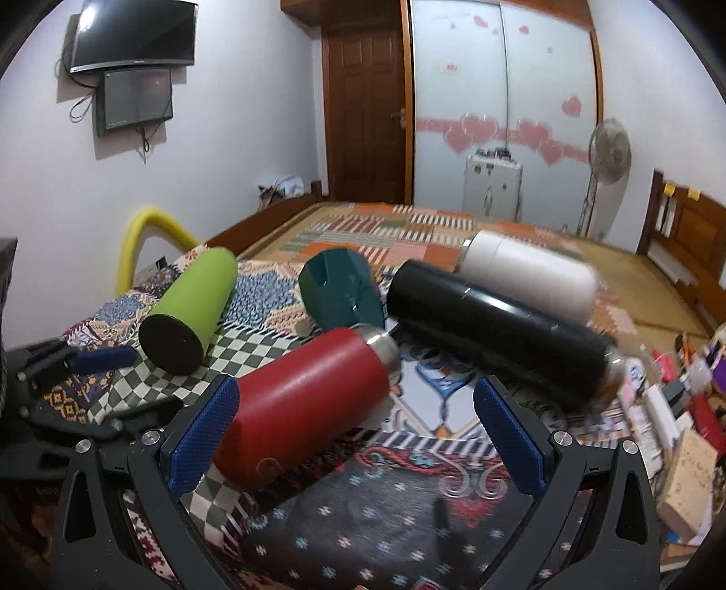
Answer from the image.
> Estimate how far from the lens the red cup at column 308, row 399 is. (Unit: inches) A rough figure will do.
~5 in
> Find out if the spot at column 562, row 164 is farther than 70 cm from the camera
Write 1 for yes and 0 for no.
1
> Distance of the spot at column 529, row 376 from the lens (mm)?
~171 mm
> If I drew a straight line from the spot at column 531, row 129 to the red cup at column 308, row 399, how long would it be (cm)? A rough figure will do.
~228 cm
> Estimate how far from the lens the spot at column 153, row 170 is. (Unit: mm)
~983 mm
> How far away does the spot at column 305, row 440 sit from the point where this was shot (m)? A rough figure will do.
~0.13 m
